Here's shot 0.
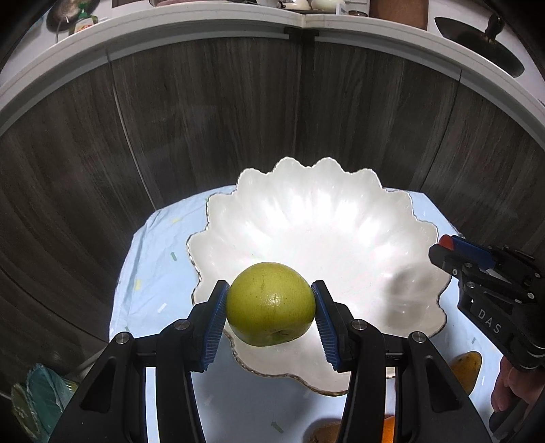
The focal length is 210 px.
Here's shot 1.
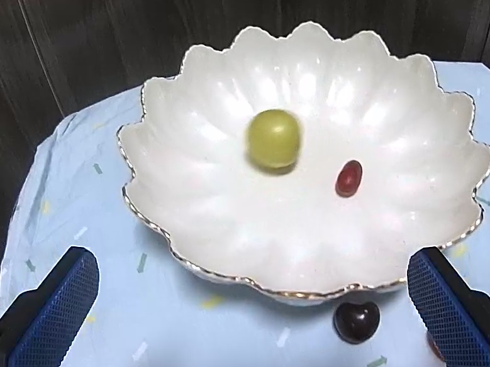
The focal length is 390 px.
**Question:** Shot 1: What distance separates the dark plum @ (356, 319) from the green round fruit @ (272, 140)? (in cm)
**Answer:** I get 15 centimetres.

